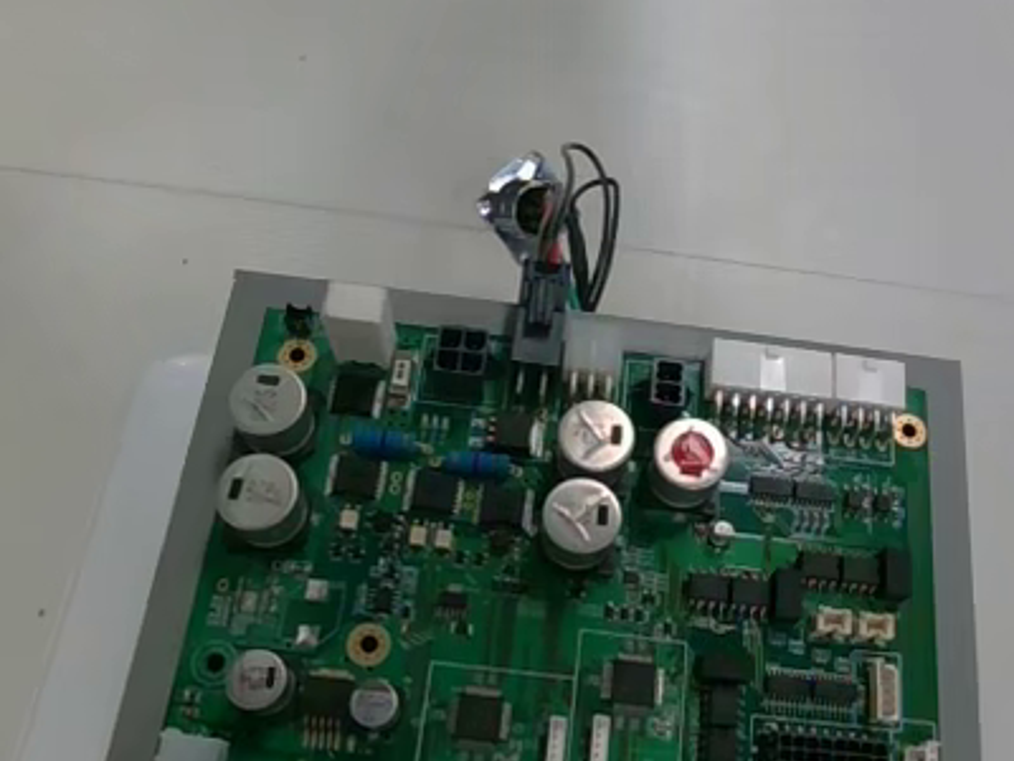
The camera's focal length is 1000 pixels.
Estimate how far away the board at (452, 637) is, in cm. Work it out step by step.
Actual span ≈ 17.3 cm
Opposite edges: (192, 609), (936, 690)
Apparent span = √((936 - 192)² + (690 - 609)²) = 748 px
Distance = focal length · actual span / apparent span = 1000 · 17.3 / 748 = 23.1 cm
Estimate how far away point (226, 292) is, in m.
0.413
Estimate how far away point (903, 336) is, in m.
0.437
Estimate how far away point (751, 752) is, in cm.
22.5
